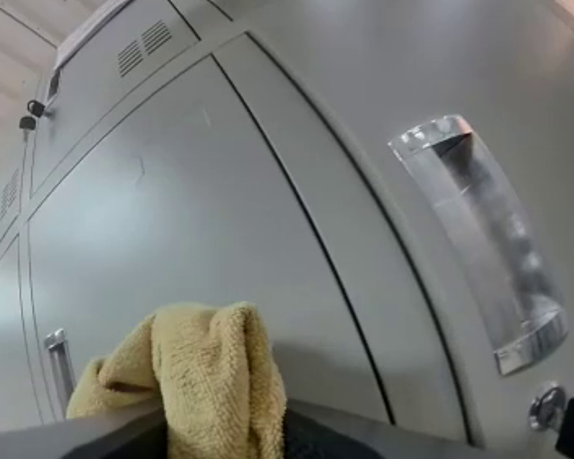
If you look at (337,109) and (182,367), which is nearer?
(182,367)

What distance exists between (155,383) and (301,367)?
6.3 centimetres

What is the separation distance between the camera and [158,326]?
0.079 metres

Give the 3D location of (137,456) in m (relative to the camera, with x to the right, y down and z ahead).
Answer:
(-0.039, 0.062, 0.041)

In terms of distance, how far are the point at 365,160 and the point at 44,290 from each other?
27.1 centimetres

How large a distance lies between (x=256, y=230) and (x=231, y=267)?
0.023 m

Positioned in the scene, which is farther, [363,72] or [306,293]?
[363,72]

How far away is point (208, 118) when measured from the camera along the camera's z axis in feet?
0.505

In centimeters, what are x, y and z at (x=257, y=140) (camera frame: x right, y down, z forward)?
(-1.5, -5.0, 13.9)

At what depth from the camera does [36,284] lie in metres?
0.158

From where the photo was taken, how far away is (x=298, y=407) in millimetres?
77

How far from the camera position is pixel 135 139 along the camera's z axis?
16.8cm

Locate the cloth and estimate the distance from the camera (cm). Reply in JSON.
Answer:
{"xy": [204, 424], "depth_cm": 5.6}

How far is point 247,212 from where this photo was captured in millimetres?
128

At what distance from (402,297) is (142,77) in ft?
0.863

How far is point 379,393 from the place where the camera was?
9.0cm

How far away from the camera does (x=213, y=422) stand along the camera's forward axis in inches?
2.20

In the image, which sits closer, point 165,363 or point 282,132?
point 165,363
